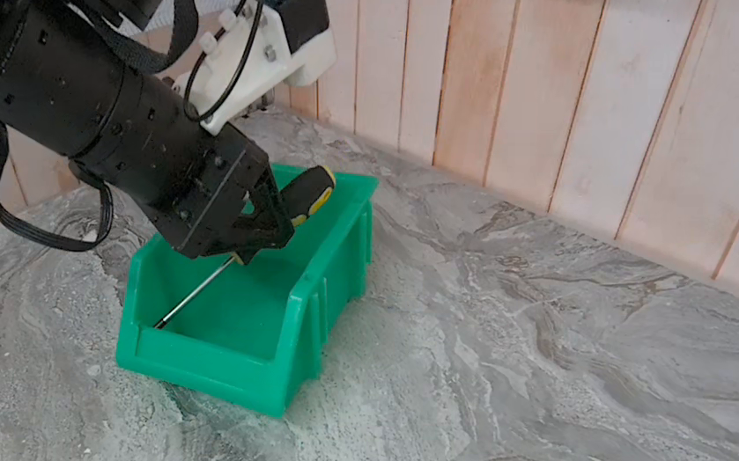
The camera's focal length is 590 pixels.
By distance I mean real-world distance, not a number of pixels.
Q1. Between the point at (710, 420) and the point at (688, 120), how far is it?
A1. 22.2 cm

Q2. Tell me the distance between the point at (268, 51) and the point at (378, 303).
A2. 19.6 cm

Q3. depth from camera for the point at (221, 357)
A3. 33.1 cm

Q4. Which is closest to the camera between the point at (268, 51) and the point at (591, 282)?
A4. the point at (268, 51)

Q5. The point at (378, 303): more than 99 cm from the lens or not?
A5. no

